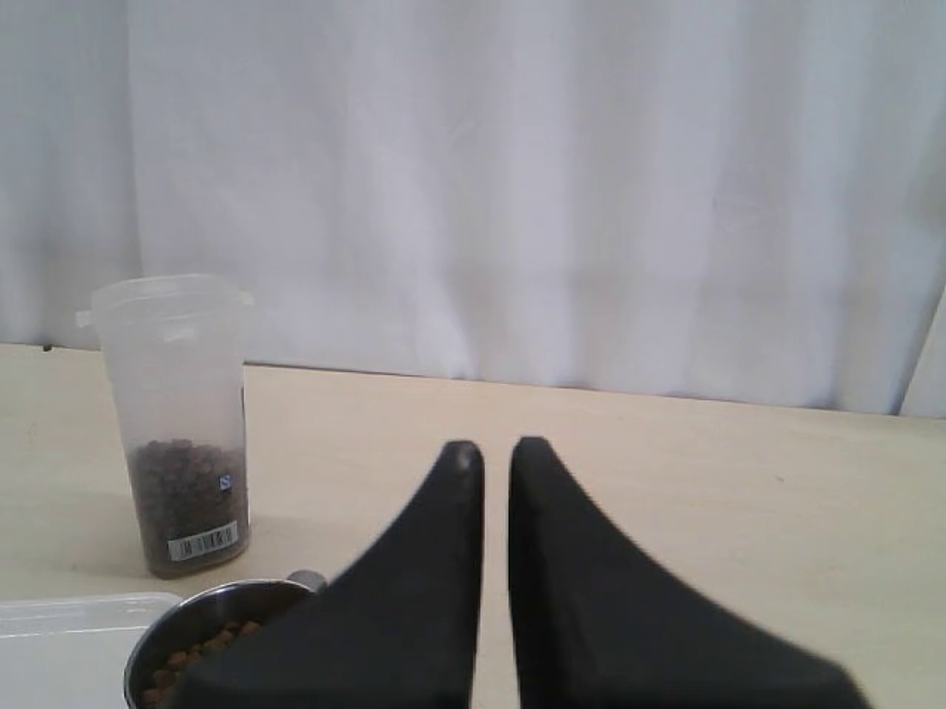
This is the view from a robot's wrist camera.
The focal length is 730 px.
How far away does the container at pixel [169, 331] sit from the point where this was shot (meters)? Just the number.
0.37
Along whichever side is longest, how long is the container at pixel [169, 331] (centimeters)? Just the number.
18
